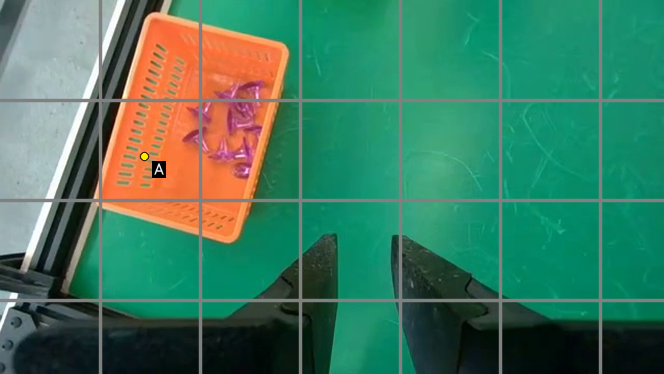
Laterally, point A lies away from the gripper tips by 7 inches left.
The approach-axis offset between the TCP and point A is 7 inches.
